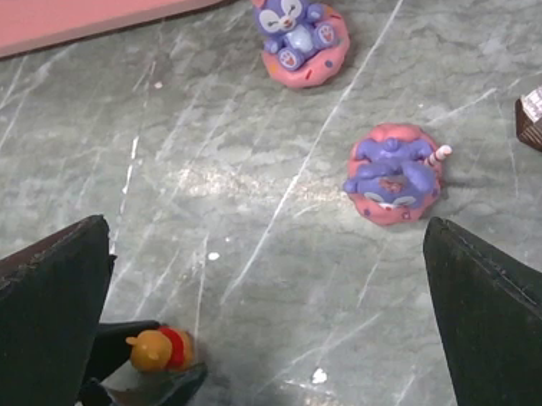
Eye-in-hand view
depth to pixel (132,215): 427 millimetres.
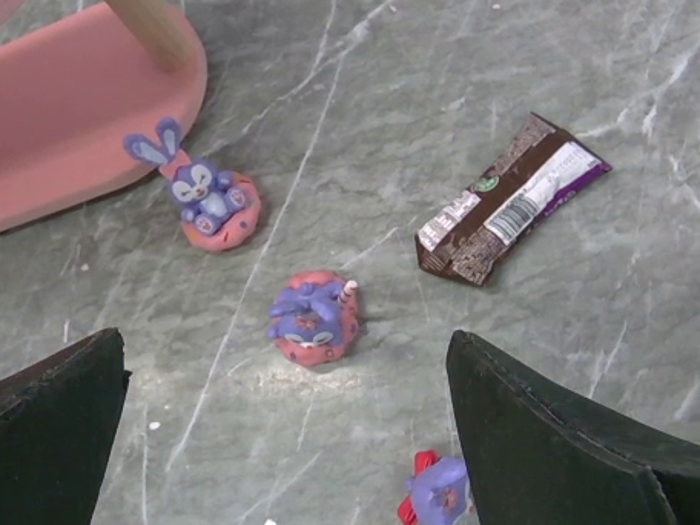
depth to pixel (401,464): 365 millimetres.
